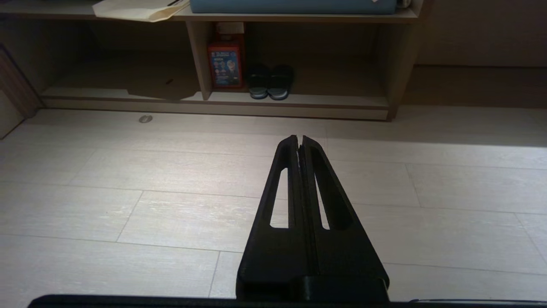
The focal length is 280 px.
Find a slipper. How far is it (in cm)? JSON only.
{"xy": [282, 78], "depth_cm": 127.0}
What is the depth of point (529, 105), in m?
1.252
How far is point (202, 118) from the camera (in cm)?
123.6
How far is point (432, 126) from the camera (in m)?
1.169
